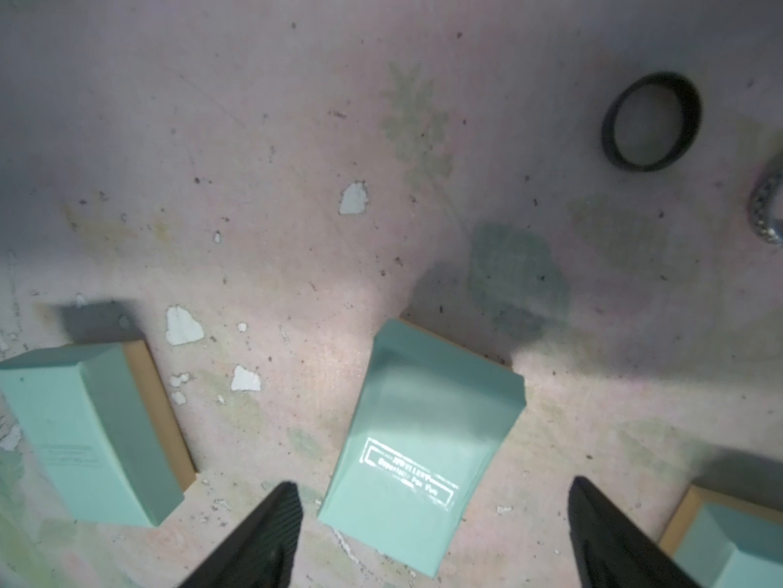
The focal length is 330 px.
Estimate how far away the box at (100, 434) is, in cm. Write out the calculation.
Actual size ≈ 8.2 cm
Edge pixels: (64, 346), (138, 525)
Apparent size = √((138 − 64)² + (525 − 346)²) = 194 px
Depth = focal length × actual size ÷ apparent size = 330 × 8.2 ÷ 194 = 13.9 cm
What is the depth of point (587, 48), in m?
0.095
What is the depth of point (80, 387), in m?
0.133
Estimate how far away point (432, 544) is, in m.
0.116
